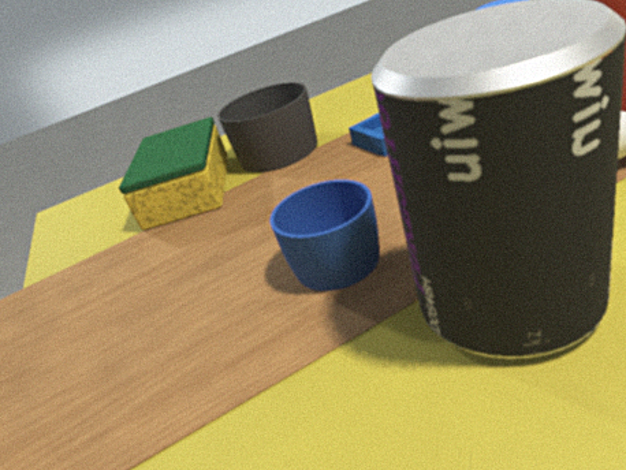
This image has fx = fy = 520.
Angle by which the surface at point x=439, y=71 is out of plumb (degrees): 89
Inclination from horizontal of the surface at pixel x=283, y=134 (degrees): 86
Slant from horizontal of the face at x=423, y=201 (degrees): 90
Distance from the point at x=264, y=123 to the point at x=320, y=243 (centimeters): 16.5
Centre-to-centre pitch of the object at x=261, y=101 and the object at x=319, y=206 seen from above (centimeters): 17.5
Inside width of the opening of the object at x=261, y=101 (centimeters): 6.9
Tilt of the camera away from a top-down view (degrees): 59
